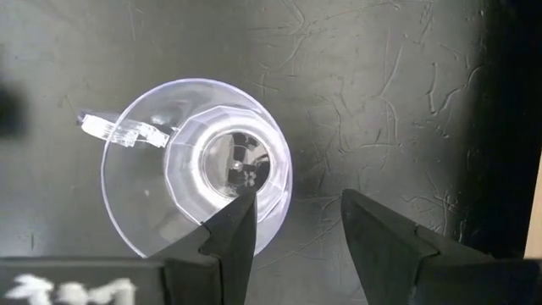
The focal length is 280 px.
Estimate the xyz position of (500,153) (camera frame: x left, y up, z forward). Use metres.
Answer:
(-0.138, 0.000, 0.164)

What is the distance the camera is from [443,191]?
0.17 meters

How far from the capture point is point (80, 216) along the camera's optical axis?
0.644ft

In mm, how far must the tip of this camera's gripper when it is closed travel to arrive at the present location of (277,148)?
73

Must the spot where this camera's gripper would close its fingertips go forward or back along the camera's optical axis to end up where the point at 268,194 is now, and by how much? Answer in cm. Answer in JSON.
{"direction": "forward", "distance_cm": 7.1}

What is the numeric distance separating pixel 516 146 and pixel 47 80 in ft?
1.04

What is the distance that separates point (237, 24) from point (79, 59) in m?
0.12

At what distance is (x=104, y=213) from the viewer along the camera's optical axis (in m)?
0.19

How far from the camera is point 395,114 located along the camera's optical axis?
0.17m

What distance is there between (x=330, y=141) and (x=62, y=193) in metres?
0.20

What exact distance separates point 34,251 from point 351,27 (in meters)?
0.28

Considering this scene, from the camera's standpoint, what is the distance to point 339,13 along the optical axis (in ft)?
0.57

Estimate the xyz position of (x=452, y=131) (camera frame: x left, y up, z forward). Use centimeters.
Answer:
(-11.1, 1.4, 16.7)

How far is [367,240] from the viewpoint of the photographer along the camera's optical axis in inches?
3.14

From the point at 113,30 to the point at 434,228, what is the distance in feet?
0.83

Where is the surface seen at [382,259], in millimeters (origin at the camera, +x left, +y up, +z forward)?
(-29, -28, 72)

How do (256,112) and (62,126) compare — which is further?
(62,126)

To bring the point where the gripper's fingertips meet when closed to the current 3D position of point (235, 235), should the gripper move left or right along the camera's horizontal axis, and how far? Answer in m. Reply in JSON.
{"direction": "left", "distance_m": 0.020}

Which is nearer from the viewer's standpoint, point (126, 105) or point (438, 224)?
point (438, 224)

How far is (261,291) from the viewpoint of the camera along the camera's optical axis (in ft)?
0.59

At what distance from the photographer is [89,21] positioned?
19.4 cm

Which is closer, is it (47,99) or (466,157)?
(466,157)

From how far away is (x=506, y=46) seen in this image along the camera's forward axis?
0.536ft

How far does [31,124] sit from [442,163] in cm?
28.6

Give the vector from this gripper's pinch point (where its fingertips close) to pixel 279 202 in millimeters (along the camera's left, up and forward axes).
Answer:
(6, -13, 70)
